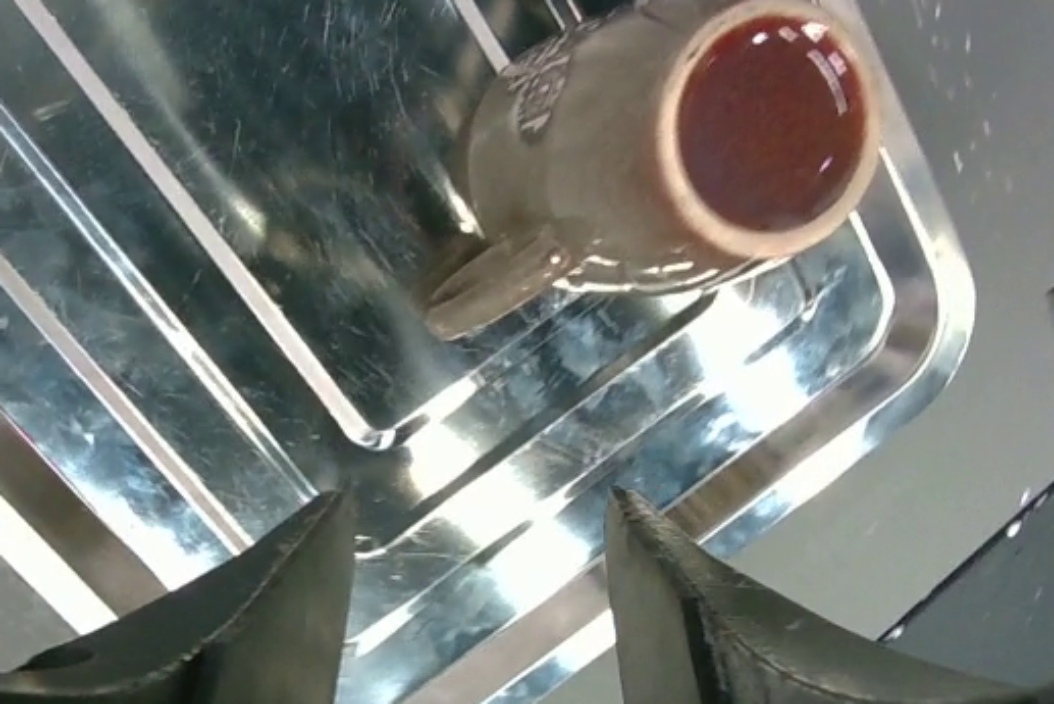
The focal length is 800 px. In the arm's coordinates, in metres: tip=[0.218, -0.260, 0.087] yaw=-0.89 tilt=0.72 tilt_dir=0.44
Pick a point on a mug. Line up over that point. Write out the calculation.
Mug: at (690, 137)
Spot straight below the gripper: (425, 435)
Gap right in the image: about 0.032 m
Gap up in the image: about 0.064 m
Image right, in the arm's axes = (cos(yaw), sin(yaw)) = (cos(-0.89), sin(-0.89)) = (0.629, -0.777)
Image up, in the arm's axes = (-sin(yaw), cos(yaw)) = (0.777, 0.629)
Move = gap right * image right + gap up * image up = 0.032 * (0.629, -0.777) + 0.064 * (0.777, 0.629) = (0.070, 0.015) m
New position = tip + move = (0.218, -0.260) + (0.070, 0.015) = (0.288, -0.245) m
Distance to move = sqrt(0.070^2 + 0.015^2) = 0.072 m
Lined up already (within 0.02 m)? 0.072 >= 0.02, so no
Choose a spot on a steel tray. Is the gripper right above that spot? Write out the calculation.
Steel tray: at (137, 205)
Spot straight below the gripper: (425, 435)
Gap right in the image: about -0.070 m
Gap up in the image: about 0.060 m
Image right, in the arm's axes = (cos(yaw), sin(yaw)) = (cos(-0.89), sin(-0.89)) = (0.629, -0.777)
Image up, in the arm's axes = (-sin(yaw), cos(yaw)) = (0.777, 0.629)
Move = gap right * image right + gap up * image up = -0.070 * (0.629, -0.777) + 0.060 * (0.777, 0.629) = (0.003, 0.092) m
New position = tip + move = (0.218, -0.260) + (0.003, 0.092) = (0.221, -0.168) m
Distance to move = sqrt(0.003^2 + 0.092^2) = 0.092 m
Lined up (within 0.02 m)? 0.092 >= 0.02, so no
